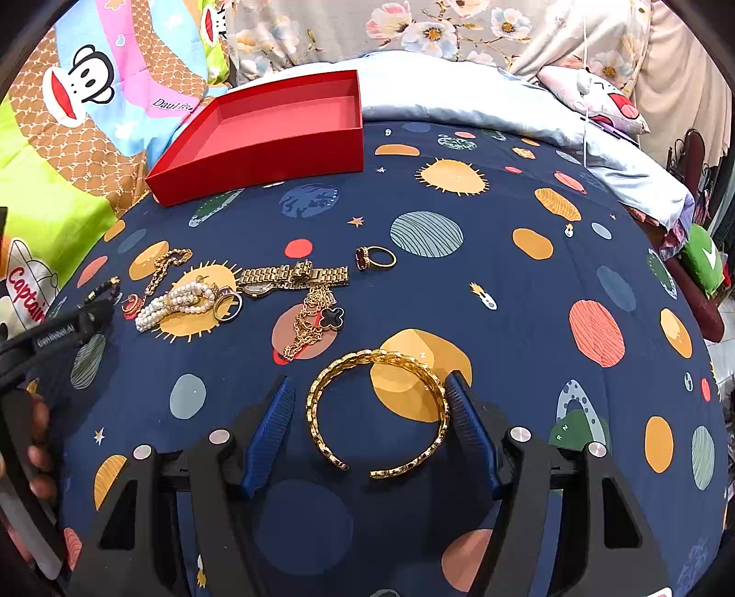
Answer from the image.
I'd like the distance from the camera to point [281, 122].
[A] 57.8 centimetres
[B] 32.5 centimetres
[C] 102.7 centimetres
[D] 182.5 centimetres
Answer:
B
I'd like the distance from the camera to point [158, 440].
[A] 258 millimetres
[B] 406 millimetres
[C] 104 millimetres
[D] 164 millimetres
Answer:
C
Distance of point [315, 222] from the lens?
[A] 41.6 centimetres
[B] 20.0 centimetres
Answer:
B
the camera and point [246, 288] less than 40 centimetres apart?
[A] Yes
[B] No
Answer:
A
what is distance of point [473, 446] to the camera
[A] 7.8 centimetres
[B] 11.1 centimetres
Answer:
A
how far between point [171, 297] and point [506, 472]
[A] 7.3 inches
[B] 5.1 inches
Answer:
A
